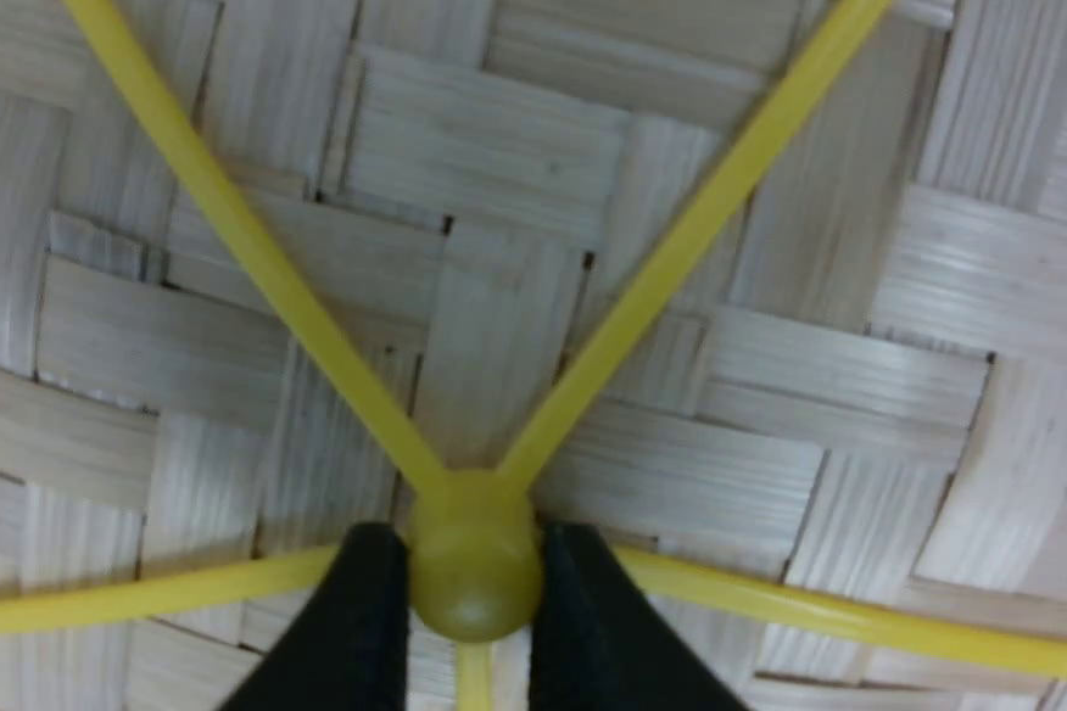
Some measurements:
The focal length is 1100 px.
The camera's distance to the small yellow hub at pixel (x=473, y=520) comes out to 11cm.
